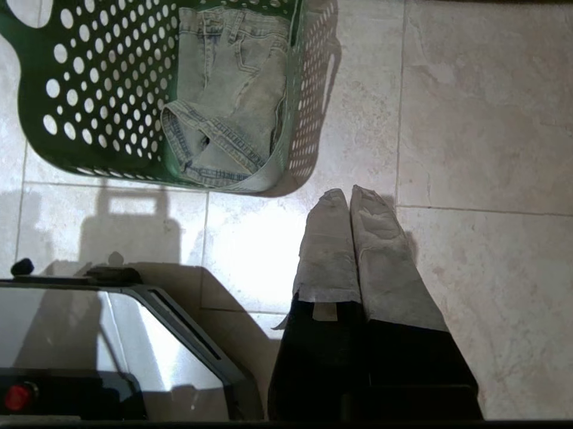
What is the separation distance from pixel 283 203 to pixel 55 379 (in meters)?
0.382

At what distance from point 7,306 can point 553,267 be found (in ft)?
2.506

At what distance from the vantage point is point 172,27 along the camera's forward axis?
623 mm

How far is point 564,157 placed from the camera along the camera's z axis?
61.5 centimetres

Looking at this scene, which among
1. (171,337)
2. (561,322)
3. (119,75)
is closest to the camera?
(171,337)

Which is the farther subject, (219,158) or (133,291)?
(219,158)

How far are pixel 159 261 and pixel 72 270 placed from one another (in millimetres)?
147

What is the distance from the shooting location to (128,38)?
1.730ft

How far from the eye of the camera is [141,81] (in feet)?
1.873

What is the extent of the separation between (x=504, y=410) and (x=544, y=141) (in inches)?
18.08

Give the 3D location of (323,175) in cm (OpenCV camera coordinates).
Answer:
(6.1, -6.7, 64.7)

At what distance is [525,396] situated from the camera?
0.612m

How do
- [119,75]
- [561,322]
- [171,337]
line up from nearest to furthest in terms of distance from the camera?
[171,337], [119,75], [561,322]

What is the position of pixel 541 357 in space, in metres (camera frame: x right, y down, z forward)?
(0.427, 0.241, 0.614)

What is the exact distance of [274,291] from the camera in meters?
0.645

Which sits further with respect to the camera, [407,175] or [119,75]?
[407,175]

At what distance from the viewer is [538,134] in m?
0.620

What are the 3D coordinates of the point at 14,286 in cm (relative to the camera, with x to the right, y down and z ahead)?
(-29.0, 7.7, 43.1)

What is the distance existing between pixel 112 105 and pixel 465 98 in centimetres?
54.3

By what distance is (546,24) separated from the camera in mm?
627

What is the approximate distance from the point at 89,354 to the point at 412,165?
52.4 cm

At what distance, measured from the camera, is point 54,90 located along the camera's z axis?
41.8 cm

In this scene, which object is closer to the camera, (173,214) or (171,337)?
(171,337)
